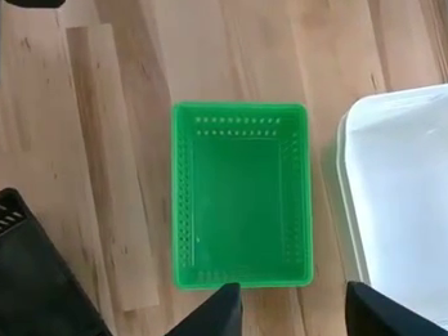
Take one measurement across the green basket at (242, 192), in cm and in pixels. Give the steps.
True span ≈ 11.6 cm
Edges: (171, 195), (310, 195)
Span in the image = 310 − 171 = 139 px
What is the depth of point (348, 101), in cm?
43.3
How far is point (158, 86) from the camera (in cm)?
40.8
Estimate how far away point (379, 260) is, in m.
0.424
